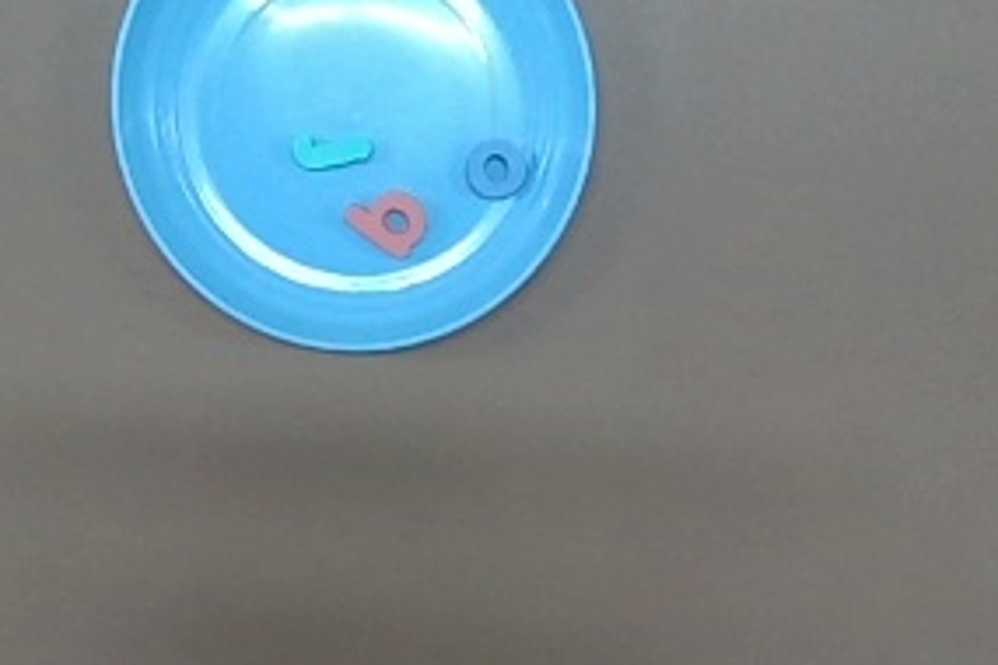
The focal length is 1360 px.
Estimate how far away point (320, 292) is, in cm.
58.2
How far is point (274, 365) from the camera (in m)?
0.601
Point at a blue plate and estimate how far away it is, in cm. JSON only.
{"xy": [348, 68], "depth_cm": 56.6}
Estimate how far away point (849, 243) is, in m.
0.590
